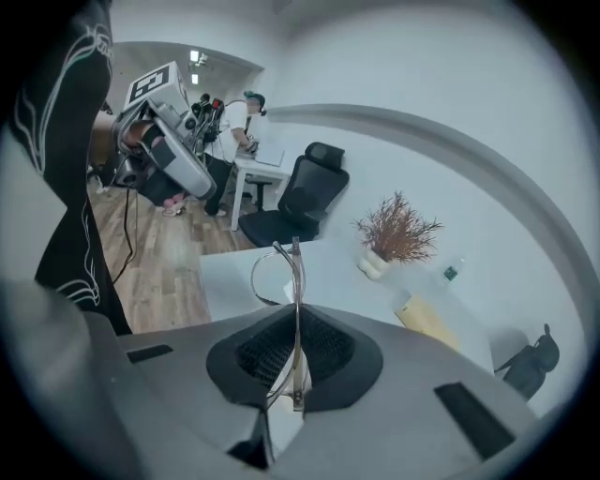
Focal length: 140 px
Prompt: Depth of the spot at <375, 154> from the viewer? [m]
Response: 0.855 m

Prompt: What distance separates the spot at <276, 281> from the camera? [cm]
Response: 30.8 cm

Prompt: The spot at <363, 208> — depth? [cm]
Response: 98.6 cm

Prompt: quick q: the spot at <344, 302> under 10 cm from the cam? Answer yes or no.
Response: No

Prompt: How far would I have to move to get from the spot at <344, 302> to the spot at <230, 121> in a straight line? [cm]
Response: 163.3 cm

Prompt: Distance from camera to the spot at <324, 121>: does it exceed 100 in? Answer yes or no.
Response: No

